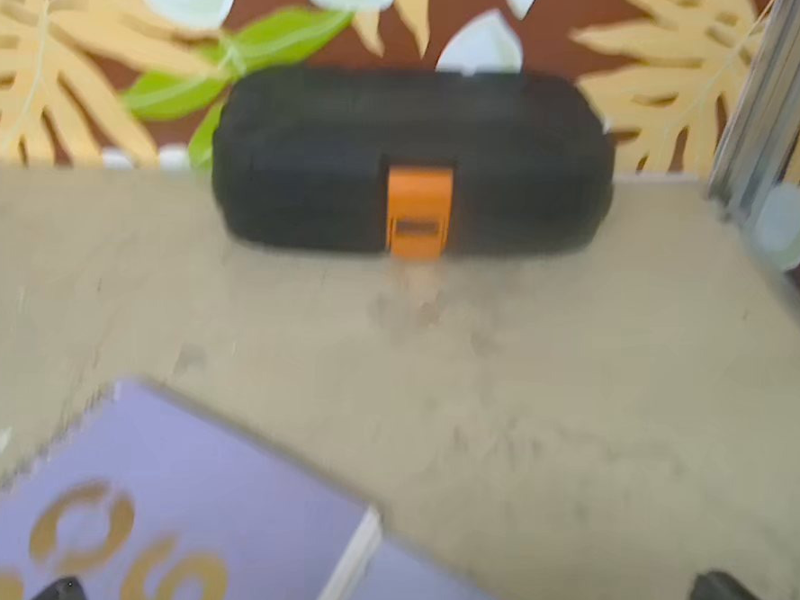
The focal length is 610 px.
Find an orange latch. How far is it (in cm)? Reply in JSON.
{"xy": [417, 209], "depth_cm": 35.1}
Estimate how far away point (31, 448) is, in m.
0.271
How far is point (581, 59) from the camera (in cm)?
44.8
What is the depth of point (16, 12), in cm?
42.5
